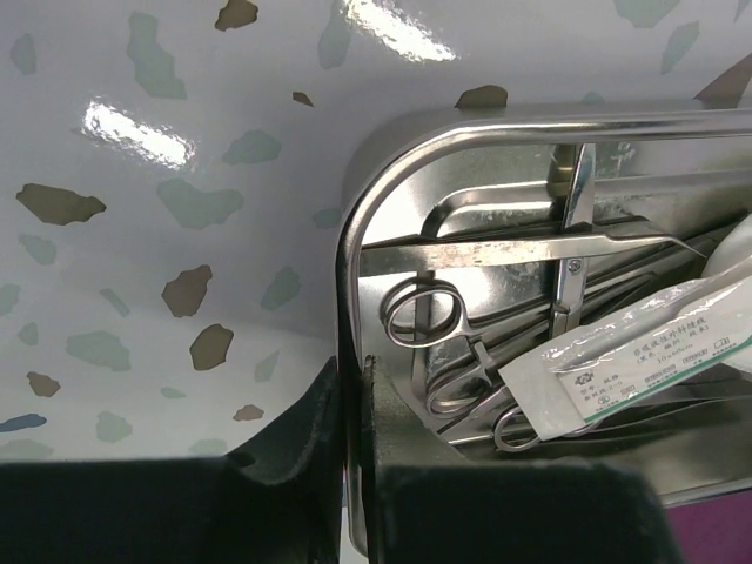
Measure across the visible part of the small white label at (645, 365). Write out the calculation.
True size ≈ 6.1 cm
Edges: (573, 399), (728, 328)
Size in the image = √((728 - 573)² + (399 - 328)²) = 170 px
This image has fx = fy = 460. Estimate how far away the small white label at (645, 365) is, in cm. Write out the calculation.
Depth = focal length × true size / size in the image = 460 × 6.1 / 170 = 16.5 cm
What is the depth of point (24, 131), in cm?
10.8
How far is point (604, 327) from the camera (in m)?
0.166
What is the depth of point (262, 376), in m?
0.162
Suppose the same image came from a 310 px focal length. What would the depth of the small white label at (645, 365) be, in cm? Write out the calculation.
Depth = focal length × true size / size in the image = 310 × 6.1 / 170 = 11.1 cm
